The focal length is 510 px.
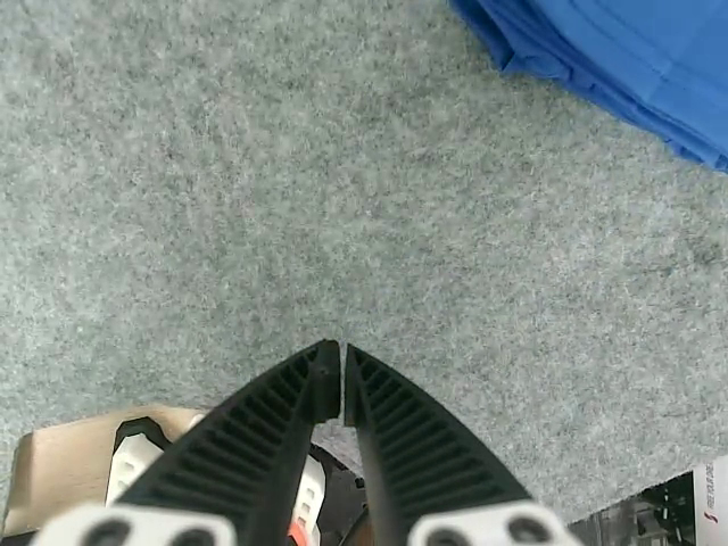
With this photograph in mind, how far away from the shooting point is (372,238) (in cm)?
22.1

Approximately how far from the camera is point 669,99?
0.607 ft

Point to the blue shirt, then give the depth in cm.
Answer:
[613, 57], 17.7 cm

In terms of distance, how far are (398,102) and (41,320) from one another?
0.182 meters

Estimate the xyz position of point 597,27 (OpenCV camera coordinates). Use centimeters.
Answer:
(7.4, -8.2, 17.1)

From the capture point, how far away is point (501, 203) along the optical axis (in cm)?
22.3

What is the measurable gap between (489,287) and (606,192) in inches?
2.55

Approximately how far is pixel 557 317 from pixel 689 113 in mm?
97

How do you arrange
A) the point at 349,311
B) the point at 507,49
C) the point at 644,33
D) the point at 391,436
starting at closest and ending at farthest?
the point at 391,436
the point at 644,33
the point at 507,49
the point at 349,311

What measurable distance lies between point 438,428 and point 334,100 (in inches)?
5.86

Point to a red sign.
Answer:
(719, 509)

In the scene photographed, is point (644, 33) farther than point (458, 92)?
No

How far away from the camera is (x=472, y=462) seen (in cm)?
9.1

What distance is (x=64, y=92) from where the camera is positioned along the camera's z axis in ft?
0.661

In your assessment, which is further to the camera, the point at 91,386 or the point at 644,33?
the point at 91,386

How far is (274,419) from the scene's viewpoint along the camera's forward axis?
0.104 m

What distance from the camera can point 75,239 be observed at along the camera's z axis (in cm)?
21.9

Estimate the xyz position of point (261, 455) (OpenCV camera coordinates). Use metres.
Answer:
(-0.020, 0.033, 0.092)

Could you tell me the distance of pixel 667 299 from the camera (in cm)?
23.8
